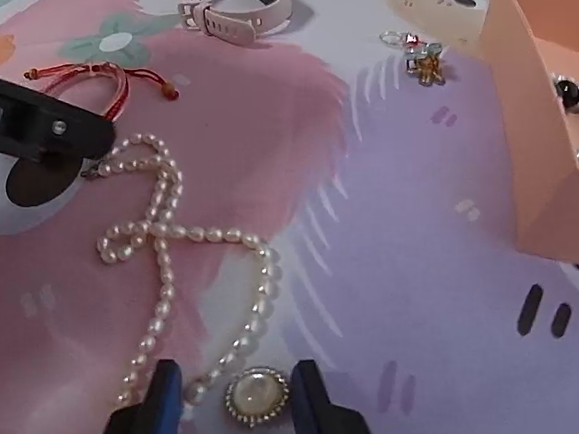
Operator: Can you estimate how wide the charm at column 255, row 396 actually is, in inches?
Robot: 0.8 inches
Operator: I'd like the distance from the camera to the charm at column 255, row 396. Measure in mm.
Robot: 130 millimetres
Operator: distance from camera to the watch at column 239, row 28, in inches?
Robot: 8.2 inches
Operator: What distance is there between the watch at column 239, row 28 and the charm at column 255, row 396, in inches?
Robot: 7.1 inches
